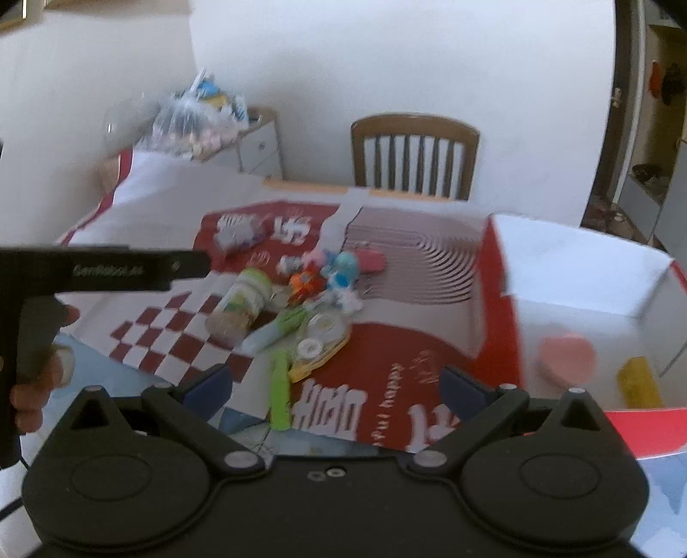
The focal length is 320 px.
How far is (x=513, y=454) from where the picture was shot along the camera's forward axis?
0.053 metres

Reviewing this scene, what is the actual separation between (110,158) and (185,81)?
0.532 meters

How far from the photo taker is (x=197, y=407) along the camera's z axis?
0.095 m

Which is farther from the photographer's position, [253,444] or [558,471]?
[253,444]

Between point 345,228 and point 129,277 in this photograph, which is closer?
point 129,277

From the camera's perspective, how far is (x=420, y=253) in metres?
0.405

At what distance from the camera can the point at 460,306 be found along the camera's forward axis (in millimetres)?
339

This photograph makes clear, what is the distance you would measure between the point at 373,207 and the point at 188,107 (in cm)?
64.4

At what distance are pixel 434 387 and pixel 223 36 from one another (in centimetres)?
135.5

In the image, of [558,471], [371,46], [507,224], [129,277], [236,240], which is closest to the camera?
[558,471]

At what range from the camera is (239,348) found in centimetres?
31.7

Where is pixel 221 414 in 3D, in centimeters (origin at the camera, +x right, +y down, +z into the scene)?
(-10.6, 11.0, 26.2)

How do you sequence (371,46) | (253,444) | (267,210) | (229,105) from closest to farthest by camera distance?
(253,444), (267,210), (371,46), (229,105)

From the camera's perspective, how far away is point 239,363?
30.3 centimetres

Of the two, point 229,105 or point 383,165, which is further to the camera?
point 383,165

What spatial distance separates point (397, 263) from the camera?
397 millimetres

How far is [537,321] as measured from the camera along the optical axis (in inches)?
12.24

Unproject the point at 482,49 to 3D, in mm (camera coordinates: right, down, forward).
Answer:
(472, -793, 732)

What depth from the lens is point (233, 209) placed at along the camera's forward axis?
1.744 feet

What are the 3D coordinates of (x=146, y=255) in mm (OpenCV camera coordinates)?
(-95, -19, 137)

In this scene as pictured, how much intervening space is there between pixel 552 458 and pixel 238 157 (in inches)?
41.27

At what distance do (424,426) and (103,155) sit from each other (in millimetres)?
1045

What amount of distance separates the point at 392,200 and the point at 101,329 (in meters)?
0.499
